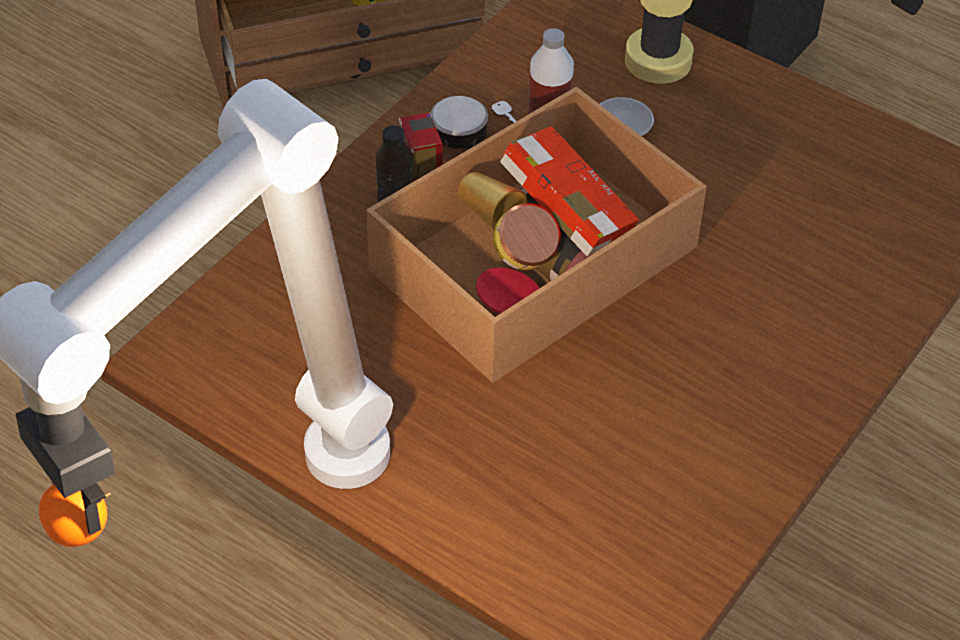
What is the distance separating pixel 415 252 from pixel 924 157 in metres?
0.81

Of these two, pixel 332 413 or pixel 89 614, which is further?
pixel 89 614

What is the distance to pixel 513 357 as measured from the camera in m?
2.33

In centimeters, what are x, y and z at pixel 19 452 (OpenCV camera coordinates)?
(-82.1, 23.6, 317.7)

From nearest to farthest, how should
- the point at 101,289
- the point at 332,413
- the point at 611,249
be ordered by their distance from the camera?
1. the point at 101,289
2. the point at 332,413
3. the point at 611,249

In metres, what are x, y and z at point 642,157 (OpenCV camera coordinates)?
(0.226, -0.226, 2.480)

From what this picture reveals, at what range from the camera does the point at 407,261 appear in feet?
7.71

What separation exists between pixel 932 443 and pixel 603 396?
3.671 ft

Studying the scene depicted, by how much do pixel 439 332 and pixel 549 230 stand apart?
0.20m

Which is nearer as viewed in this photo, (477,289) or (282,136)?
(282,136)

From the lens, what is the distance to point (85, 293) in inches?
66.09

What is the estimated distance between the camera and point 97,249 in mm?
3501

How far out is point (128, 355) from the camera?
235.5 cm

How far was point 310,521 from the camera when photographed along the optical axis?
3090mm

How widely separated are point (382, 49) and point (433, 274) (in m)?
1.44

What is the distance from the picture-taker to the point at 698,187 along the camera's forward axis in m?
2.40

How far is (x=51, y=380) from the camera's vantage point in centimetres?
165.9
